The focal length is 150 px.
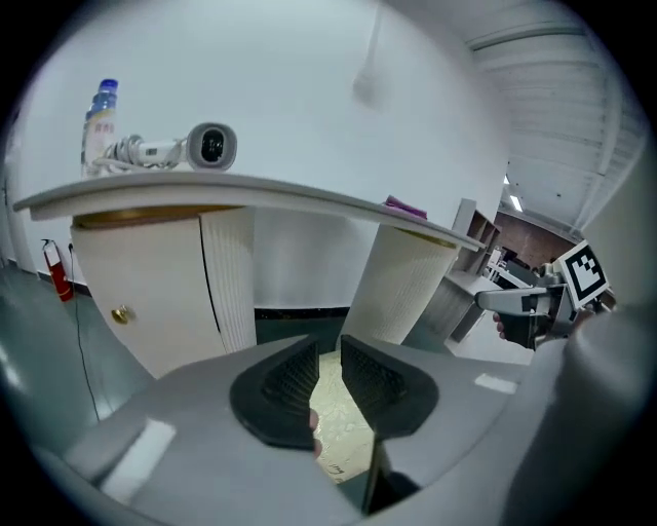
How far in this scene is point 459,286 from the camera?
996 millimetres

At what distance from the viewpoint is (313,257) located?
80.5 centimetres

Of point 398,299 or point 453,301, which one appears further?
point 453,301

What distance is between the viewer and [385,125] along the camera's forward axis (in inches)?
23.63

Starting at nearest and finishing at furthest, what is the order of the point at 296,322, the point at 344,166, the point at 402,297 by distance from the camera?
1. the point at 402,297
2. the point at 344,166
3. the point at 296,322

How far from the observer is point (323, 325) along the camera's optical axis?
0.92 m

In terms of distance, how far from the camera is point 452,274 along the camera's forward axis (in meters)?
1.19

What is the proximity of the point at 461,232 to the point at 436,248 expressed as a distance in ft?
3.18

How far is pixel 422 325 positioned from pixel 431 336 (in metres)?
0.13

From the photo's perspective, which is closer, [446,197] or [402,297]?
[402,297]

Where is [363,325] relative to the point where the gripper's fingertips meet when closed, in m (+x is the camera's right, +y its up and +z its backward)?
(0.138, -0.200, -0.477)

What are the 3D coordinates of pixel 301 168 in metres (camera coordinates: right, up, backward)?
(-0.113, 0.405, -0.616)

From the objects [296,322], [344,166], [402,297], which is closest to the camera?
[402,297]

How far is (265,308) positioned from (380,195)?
91.5 centimetres

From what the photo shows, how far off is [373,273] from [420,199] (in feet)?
2.27

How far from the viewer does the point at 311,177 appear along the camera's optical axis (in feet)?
2.12

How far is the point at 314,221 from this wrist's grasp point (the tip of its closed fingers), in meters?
0.66

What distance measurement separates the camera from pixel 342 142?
23.67 inches

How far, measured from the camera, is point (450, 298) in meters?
1.08

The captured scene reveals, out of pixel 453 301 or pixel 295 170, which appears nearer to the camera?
pixel 295 170

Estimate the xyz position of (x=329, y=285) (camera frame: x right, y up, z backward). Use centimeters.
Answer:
(1.0, -13.9, -92.1)

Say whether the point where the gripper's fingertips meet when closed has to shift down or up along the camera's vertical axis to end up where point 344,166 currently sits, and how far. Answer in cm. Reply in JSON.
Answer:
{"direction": "up", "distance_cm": 49.7}

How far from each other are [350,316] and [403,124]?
3.319 ft

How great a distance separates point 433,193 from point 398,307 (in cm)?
84.3

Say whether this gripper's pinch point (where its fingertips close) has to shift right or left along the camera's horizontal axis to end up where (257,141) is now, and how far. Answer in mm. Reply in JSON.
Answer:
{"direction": "left", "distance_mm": 294}

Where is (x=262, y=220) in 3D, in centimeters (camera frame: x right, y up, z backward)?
(-28.5, 18.2, -64.4)

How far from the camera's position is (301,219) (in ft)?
2.27
